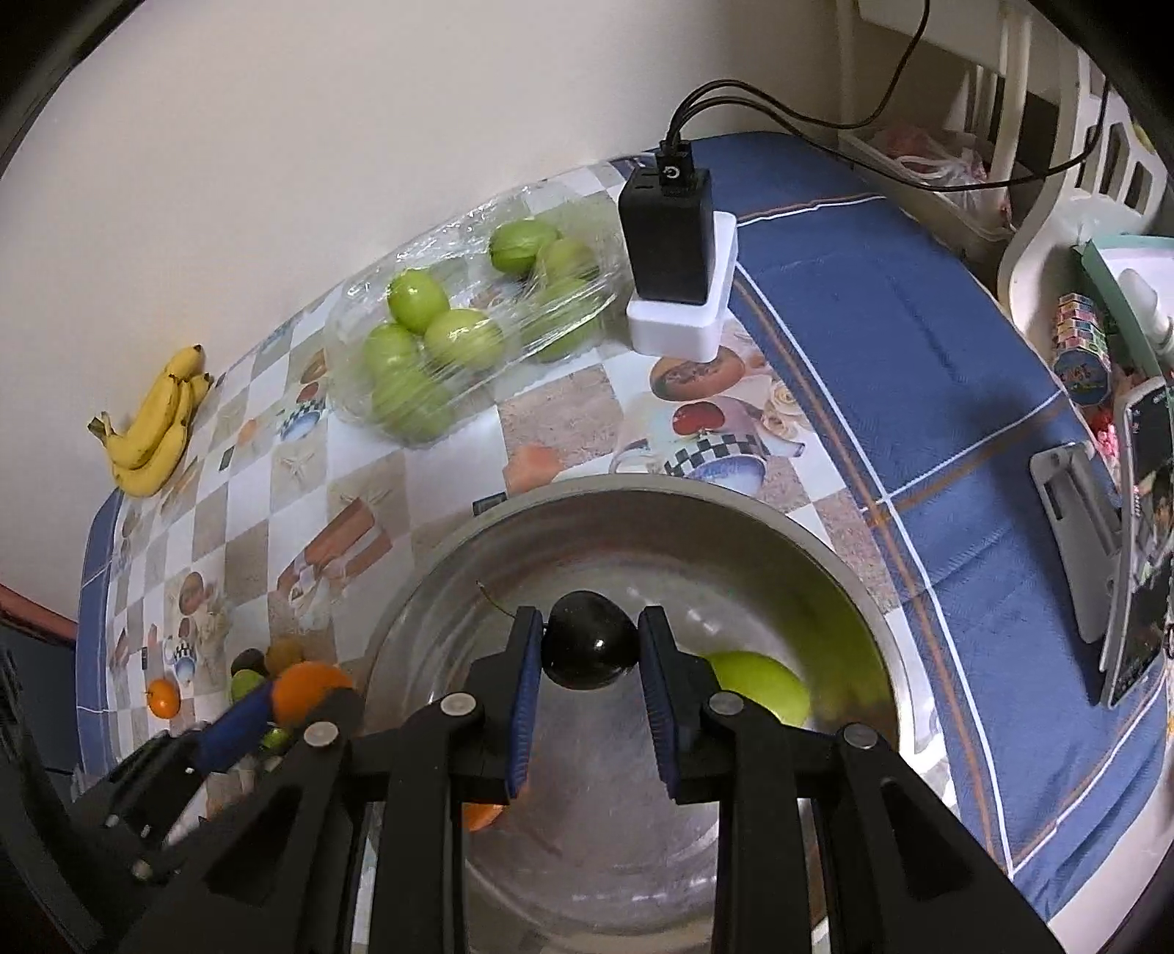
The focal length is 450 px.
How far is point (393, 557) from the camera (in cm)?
24.0
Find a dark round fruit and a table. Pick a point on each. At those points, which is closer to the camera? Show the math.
Dark round fruit: pixel (592, 650), depth ≈ 11.4 cm
Table: pixel (917, 329), depth ≈ 20.8 cm
Comparison: 11.4 < 20.8
Closer to the camera: dark round fruit
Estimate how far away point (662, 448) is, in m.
0.222
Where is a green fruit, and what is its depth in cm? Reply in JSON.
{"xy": [764, 687], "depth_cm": 14.0}
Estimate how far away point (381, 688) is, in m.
0.183
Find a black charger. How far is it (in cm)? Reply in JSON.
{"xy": [673, 235], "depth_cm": 17.6}
